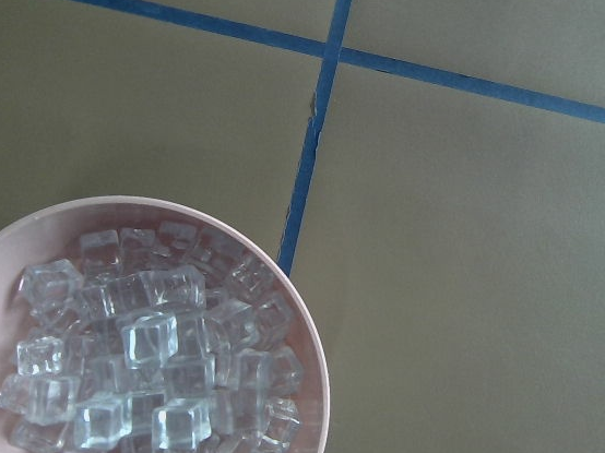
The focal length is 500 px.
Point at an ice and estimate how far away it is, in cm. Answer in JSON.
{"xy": [181, 420], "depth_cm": 28.7}
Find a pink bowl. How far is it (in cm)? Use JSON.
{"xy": [40, 237], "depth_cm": 26.1}
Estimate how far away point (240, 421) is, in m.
0.293
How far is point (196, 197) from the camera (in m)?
0.339
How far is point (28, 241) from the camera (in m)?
0.258
